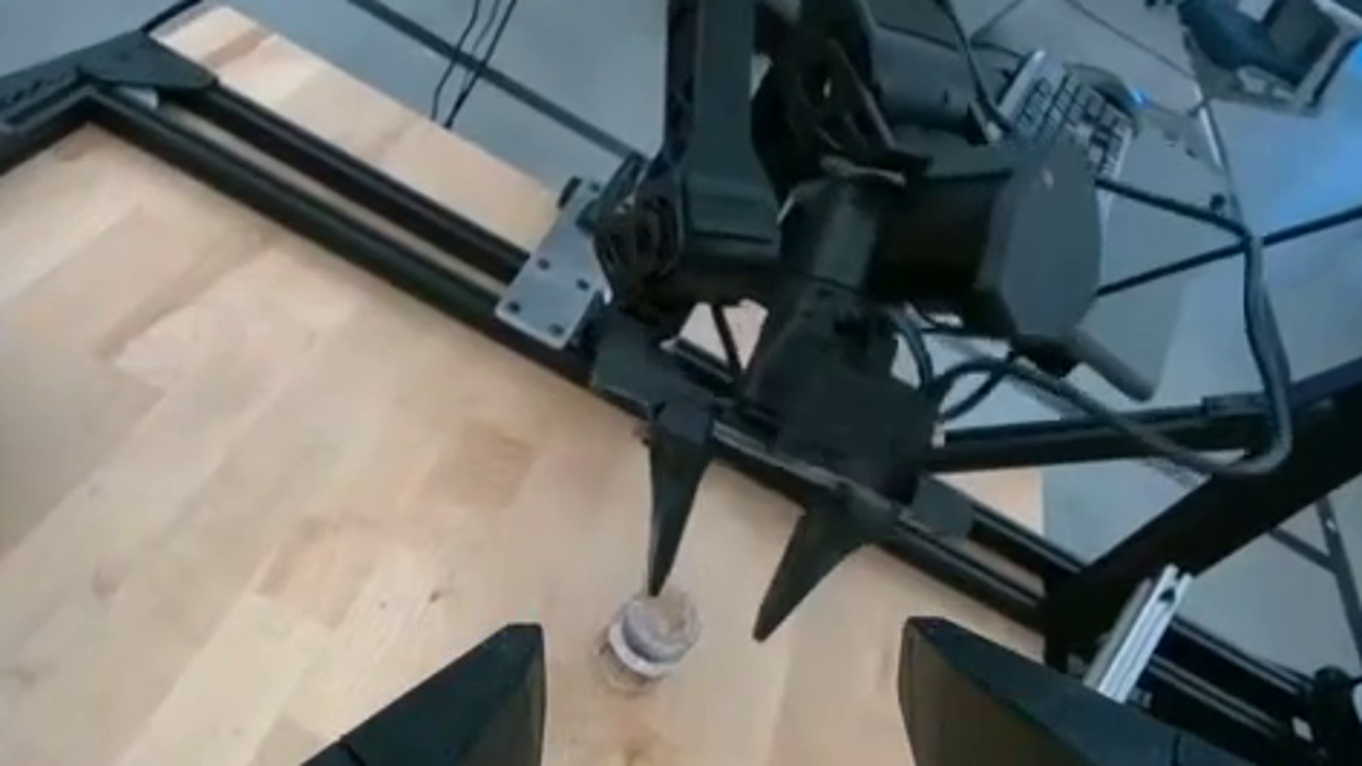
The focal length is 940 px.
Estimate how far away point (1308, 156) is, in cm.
356.1
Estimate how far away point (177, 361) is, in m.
0.506
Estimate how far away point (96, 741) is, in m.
0.384
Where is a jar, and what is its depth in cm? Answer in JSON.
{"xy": [652, 637], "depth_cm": 46.4}
